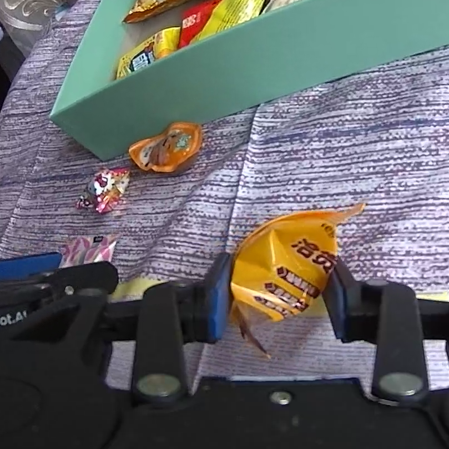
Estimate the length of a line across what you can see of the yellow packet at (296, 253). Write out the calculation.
True span ≈ 3.1 cm
Edge pixels: (291, 214), (305, 310)
Apparent span = √((305 − 291)² + (310 − 214)²) = 97 px
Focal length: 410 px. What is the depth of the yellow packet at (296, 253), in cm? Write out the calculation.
Depth = focal length × true span / apparent span = 410 × 3.1 / 97 = 13.1 cm
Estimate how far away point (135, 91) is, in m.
0.23
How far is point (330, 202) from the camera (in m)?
0.19
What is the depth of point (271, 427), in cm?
4.8
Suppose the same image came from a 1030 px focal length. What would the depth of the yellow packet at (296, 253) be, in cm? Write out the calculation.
Depth = focal length × true span / apparent span = 1030 × 3.1 / 97 = 32.9 cm
